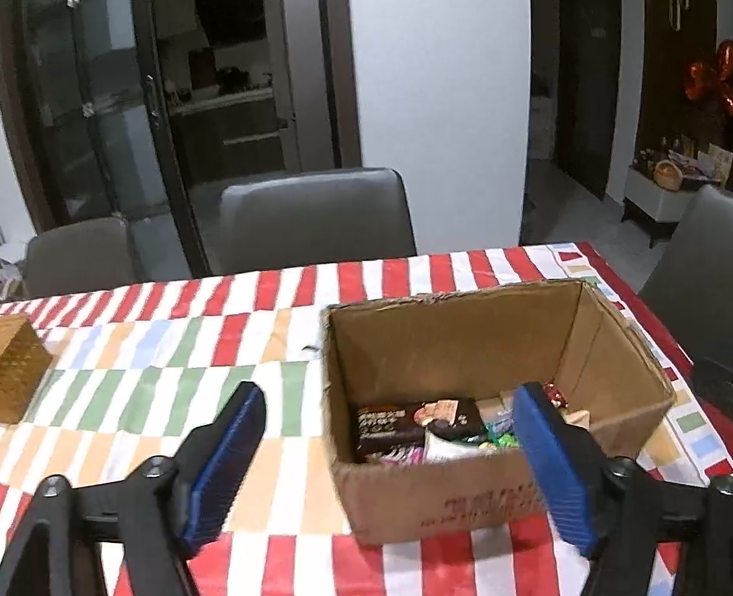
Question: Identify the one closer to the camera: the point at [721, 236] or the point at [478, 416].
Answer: point at [478, 416]

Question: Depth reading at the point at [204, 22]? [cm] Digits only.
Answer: 262.1

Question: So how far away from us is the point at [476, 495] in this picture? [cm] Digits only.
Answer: 23.1

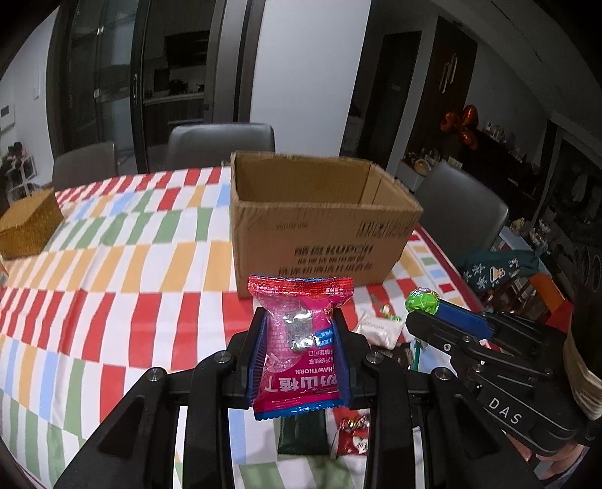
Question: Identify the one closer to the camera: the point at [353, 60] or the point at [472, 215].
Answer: point at [472, 215]

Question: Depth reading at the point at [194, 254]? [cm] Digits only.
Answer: 35.5

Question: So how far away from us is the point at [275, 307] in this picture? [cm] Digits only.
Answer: 11.1

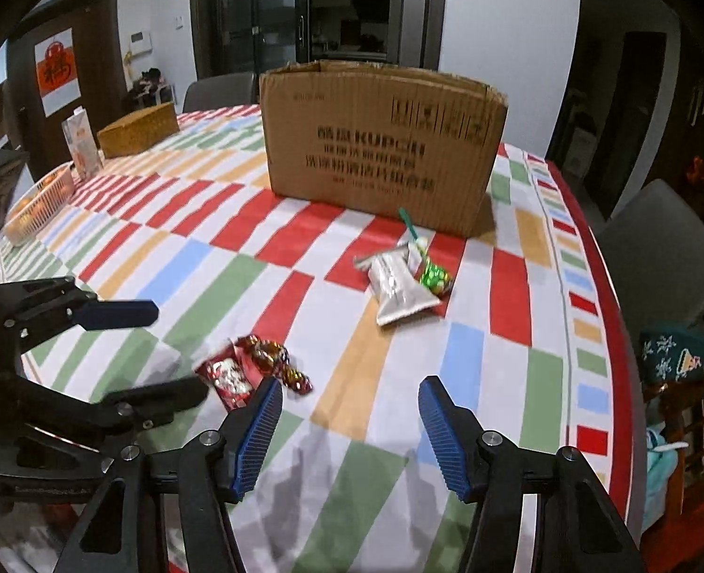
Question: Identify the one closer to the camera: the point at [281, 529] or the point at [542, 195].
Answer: point at [281, 529]

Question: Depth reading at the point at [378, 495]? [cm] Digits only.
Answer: 13.5

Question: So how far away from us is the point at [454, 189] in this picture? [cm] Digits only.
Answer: 24.8

